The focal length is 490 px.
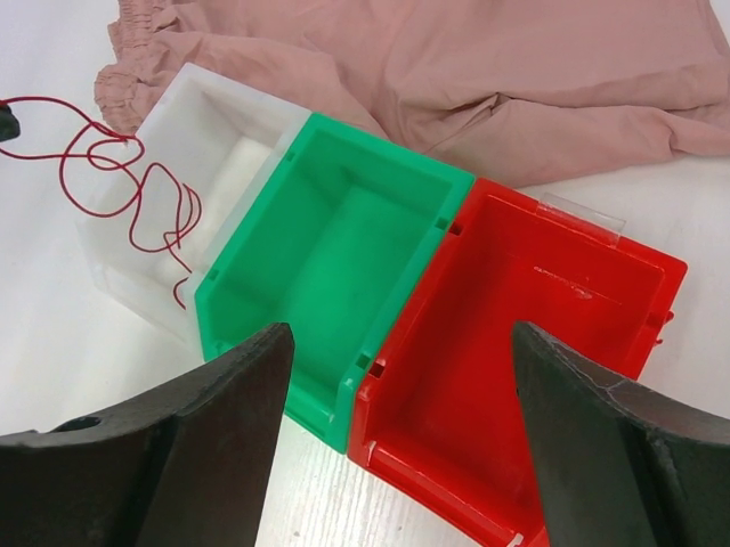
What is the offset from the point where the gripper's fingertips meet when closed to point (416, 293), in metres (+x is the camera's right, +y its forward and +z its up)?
(0.019, 0.121, 0.006)

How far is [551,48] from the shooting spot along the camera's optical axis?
0.351 metres

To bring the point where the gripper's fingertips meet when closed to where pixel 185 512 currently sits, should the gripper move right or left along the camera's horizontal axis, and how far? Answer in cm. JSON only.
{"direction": "left", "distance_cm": 3.9}

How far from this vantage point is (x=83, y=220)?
359 millimetres

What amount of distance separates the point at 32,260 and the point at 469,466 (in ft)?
1.382

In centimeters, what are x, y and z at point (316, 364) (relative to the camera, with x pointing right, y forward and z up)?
(-3.4, 35.5, -6.5)

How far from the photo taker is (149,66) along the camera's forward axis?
1.381ft

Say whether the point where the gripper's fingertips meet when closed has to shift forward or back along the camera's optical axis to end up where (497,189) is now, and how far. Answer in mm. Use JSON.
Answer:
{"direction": "forward", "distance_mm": 124}

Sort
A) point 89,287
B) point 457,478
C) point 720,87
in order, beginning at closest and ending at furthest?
point 457,478
point 720,87
point 89,287

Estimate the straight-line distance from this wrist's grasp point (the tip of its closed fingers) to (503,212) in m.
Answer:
0.159

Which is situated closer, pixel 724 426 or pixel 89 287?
pixel 724 426

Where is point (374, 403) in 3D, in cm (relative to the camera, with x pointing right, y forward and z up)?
(0.6, 26.4, -7.0)

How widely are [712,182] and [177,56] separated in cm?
42.1

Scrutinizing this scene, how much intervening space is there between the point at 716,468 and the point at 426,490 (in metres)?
0.244

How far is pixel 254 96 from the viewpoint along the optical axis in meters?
0.348

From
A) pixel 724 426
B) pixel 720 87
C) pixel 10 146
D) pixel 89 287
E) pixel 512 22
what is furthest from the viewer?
pixel 10 146

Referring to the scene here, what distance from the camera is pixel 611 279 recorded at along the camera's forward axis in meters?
0.277

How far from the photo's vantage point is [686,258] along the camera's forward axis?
30.4 centimetres

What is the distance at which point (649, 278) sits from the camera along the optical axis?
0.245 metres

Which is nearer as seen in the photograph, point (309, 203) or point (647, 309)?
point (647, 309)

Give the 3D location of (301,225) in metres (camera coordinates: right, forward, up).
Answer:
(-0.044, 0.356, 0.034)

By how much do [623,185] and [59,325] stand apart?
462mm

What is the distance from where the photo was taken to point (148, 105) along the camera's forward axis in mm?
412

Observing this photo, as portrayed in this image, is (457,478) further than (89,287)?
No

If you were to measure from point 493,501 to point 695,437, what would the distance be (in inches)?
9.22

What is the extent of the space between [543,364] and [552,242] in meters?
0.187

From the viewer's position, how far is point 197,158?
16.23 inches
